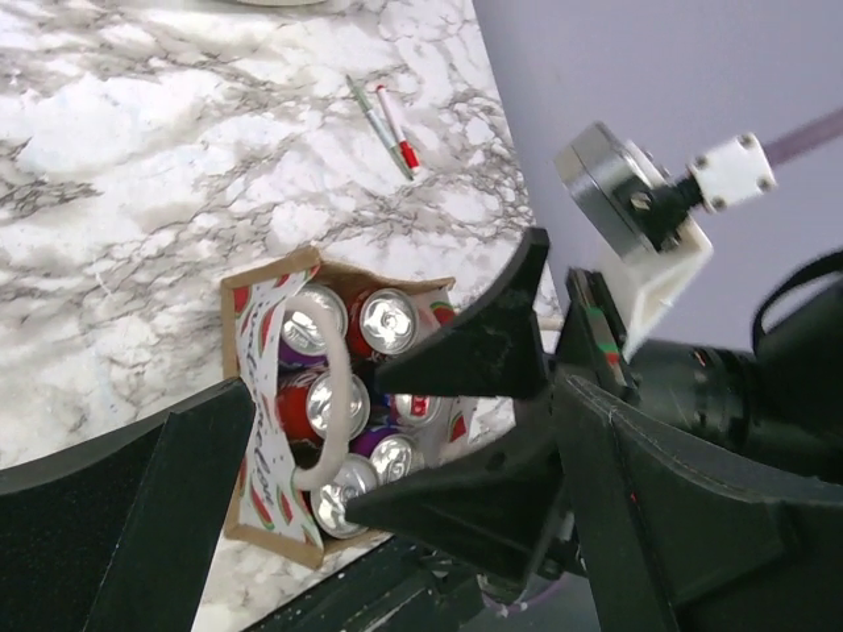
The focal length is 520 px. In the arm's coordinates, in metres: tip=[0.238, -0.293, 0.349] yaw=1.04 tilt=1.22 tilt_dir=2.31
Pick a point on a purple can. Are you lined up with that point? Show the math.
Purple can: pixel (303, 349)
Where the gripper would land if it went straight down: (151, 426)
Gap right in the picture ≈ 0.072 m
Gap up in the picture ≈ 0.053 m
Picture right, in the arm's axes = (cos(yaw), sin(yaw)) = (cos(1.04), sin(1.04)) = (0.506, 0.862)
Picture up, in the arm's axes = (-sin(yaw), cos(yaw)) = (-0.862, 0.506)
Move = gap right × picture right + gap up × picture up = 0.072 × (0.506, 0.862) + 0.053 × (-0.862, 0.506) = (-0.009, 0.089) m
Goal = tip + move = (0.238, -0.293) + (-0.009, 0.089) = (0.229, -0.204) m
Length of the move = √((-0.009)² + 0.089²) = 0.089 m
Lined up (within 0.02 m)? 0.089 ≥ 0.02, so no
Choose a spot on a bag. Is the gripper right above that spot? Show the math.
Bag: pixel (268, 516)
Where the gripper would land if it went straight down: (151, 426)
Gap right in the picture ≈ 0.069 m
Gap up in the picture ≈ -0.066 m
Picture right, in the arm's axes = (cos(yaw), sin(yaw)) = (cos(1.04), sin(1.04)) = (0.506, 0.862)
Picture up, in the arm's axes = (-sin(yaw), cos(yaw)) = (-0.862, 0.506)
Move = gap right × picture right + gap up × picture up = 0.069 × (0.506, 0.862) + (-0.066) × (-0.862, 0.506) = (0.092, 0.026) m
Goal = tip + move = (0.238, -0.293) + (0.092, 0.026) = (0.330, -0.267) m
Length of the move = √(0.092² + 0.026²) = 0.096 m
Lined up (within 0.02 m)? 0.096 ≥ 0.02, so no
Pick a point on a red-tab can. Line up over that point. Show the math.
Red-tab can: pixel (382, 315)
Where the gripper would land if it went straight down: (151, 426)
Gap right in the picture ≈ 0.138 m
Gap up in the picture ≈ 0.088 m
Picture right, in the arm's axes = (cos(yaw), sin(yaw)) = (cos(1.04), sin(1.04)) = (0.506, 0.862)
Picture up, in the arm's axes = (-sin(yaw), cos(yaw)) = (-0.862, 0.506)
Move = gap right × picture right + gap up × picture up = 0.138 × (0.506, 0.862) + 0.088 × (-0.862, 0.506) = (-0.006, 0.163) m
Goal = tip + move = (0.238, -0.293) + (-0.006, 0.163) = (0.232, -0.130) m
Length of the move = √((-0.006)² + 0.163²) = 0.163 m
Lined up already (within 0.02 m)? 0.163 ≥ 0.02, so no
